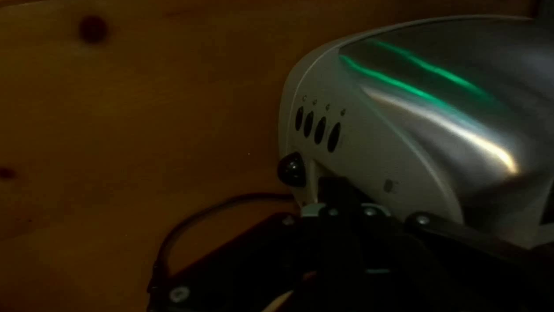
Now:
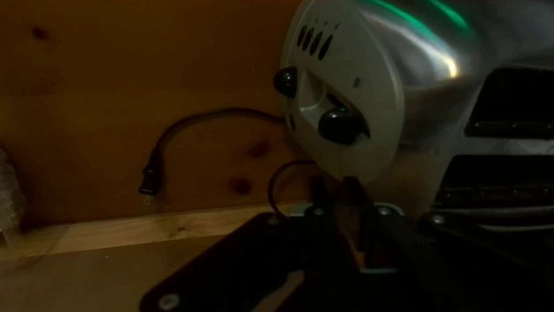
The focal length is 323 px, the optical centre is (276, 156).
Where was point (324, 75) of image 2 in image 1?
[341, 171]
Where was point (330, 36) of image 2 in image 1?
[337, 123]
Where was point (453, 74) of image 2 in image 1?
[513, 170]
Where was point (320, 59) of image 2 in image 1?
[330, 150]
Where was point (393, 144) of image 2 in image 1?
hidden
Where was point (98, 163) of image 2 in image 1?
[95, 290]
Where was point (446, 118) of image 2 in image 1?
[516, 218]
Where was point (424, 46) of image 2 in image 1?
[465, 135]
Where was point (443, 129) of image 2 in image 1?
[514, 231]
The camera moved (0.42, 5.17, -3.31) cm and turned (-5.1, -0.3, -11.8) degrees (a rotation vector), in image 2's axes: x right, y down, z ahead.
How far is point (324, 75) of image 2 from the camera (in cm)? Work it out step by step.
Same point in image 1: (341, 171)
Lens distortion: small
Without the rotation = (341, 171) rotated by (5.1, 0.3, 11.8) degrees = (341, 156)
Shift in y = 156 - 75 = 81 px
Pixels from centre = 156 - 156 = 0 px
Depth = (focal length * move down - pixels from centre * move ahead) / shift = (323 * 5.17 - 0 * (-3.31)) / 81 = (1669.91 - 0) / 81 = 1669.91 / 81 = 20.6 cm
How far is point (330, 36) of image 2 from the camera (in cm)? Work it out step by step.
Same point in image 1: (337, 123)
Lens distortion: small
Without the rotation = (337, 123) rotated by (5.1, 0.3, 11.8) degrees = (348, 107)
Shift in y = 107 - 36 = 71 px
Pixels from centre = 107 - 156 = -49 px
Depth = (focal length * move down - pixels from centre * move ahead) / shift = (323 * 5.17 - (-49) * (-3.31)) / 71 = (1669.91 - 162.19) / 71 = 1507.72 / 71 = 21.2 cm
